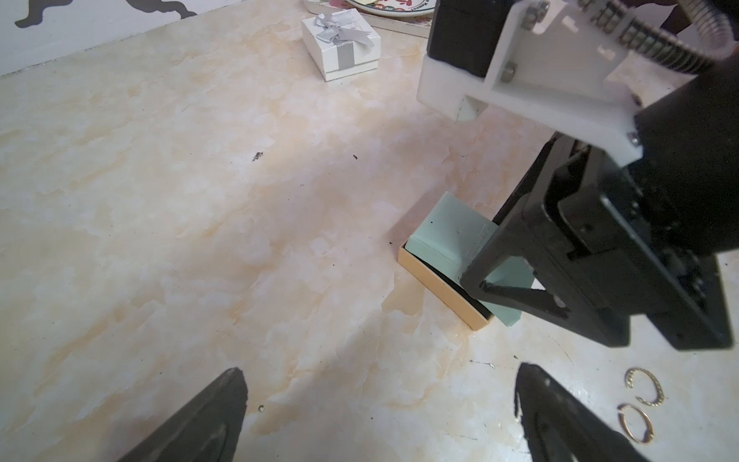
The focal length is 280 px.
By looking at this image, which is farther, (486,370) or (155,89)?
(155,89)

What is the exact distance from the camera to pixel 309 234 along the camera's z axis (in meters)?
0.24

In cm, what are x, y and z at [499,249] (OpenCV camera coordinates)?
(6.3, 0.8, 13.3)

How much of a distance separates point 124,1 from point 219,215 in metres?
0.36

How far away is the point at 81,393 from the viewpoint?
0.609ft

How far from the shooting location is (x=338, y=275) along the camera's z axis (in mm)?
225

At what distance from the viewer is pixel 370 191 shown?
0.27 m

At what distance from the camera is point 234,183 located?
268 millimetres

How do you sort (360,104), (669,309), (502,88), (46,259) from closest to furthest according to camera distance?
(669,309) → (502,88) → (46,259) → (360,104)

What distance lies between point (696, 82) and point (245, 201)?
0.28 m

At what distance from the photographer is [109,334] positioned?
0.20 meters

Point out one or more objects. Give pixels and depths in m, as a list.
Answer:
- grey bow [337,37]: 0.324 m
- mint-green lid [447,233]: 0.189 m

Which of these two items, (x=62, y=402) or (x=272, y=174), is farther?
(x=272, y=174)

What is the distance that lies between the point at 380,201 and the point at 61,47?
462 millimetres

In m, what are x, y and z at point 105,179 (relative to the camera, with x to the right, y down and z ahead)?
(-0.243, -0.045, 0.267)

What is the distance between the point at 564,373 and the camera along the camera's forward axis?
19.3 centimetres

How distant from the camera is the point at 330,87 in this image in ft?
1.11

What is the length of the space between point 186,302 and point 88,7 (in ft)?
1.38
